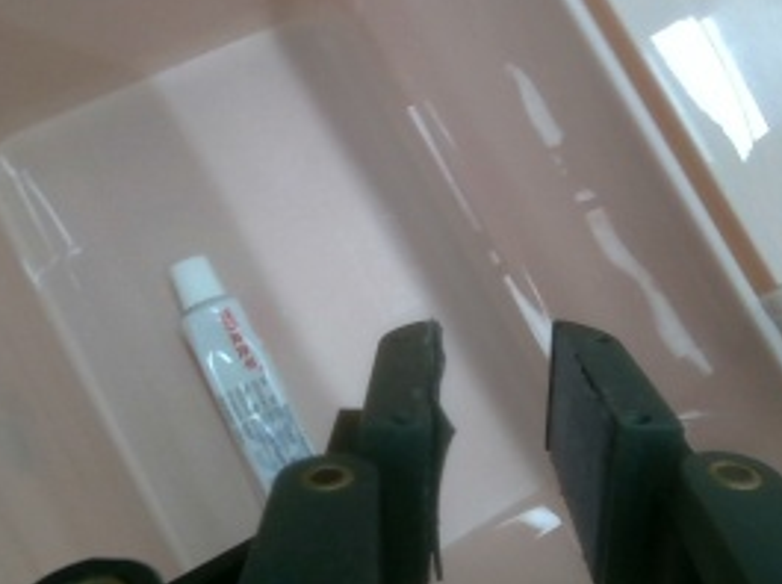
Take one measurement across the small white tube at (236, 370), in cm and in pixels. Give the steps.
Physical span ≈ 2.3 cm
Opposite edges: (207, 386), (267, 355)
Apparent span = √((267 − 207)² + (386 − 355)²) = 68 px
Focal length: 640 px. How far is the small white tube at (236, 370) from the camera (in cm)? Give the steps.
Distance = focal length × physical span ÷ apparent span = 640 × 2.3 ÷ 68 = 21.6 cm
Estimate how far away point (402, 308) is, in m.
0.24
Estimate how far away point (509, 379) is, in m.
0.24
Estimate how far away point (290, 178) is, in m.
0.24
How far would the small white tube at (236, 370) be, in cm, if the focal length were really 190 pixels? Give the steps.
Distance = focal length × physical span ÷ apparent span = 190 × 2.3 ÷ 68 = 6.4 cm
